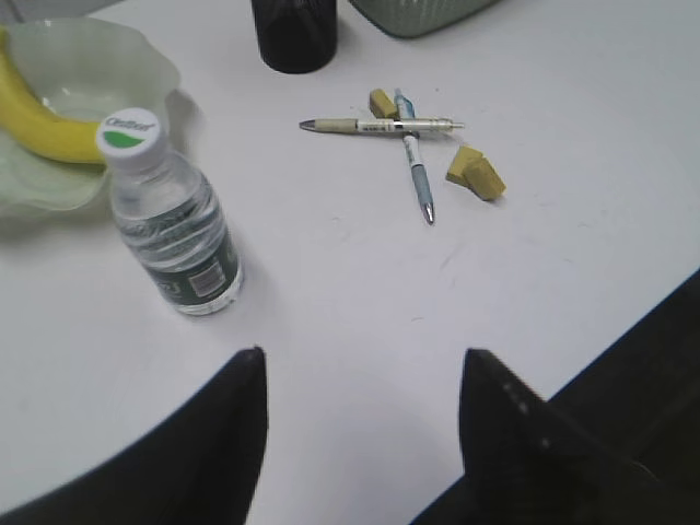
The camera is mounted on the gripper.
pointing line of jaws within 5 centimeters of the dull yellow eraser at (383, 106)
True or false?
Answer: True.
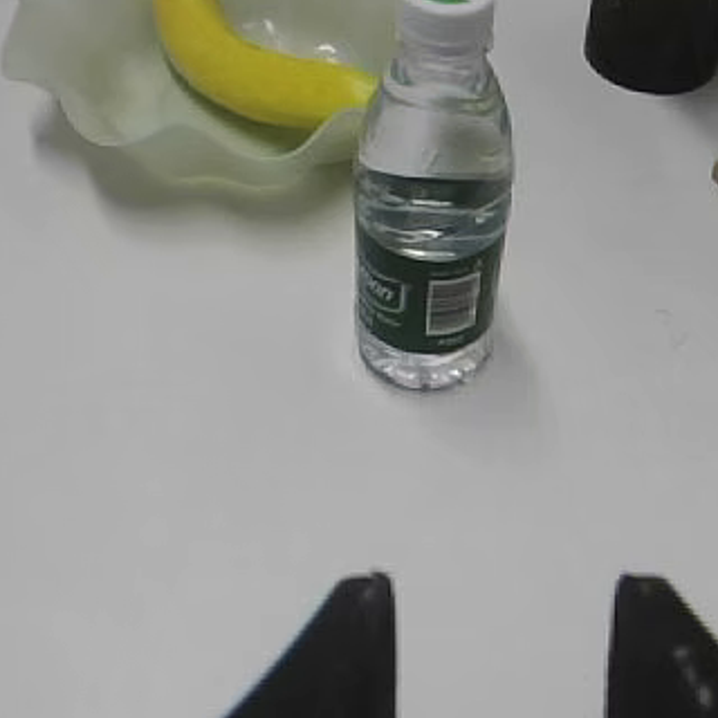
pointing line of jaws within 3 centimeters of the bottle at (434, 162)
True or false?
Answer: True.
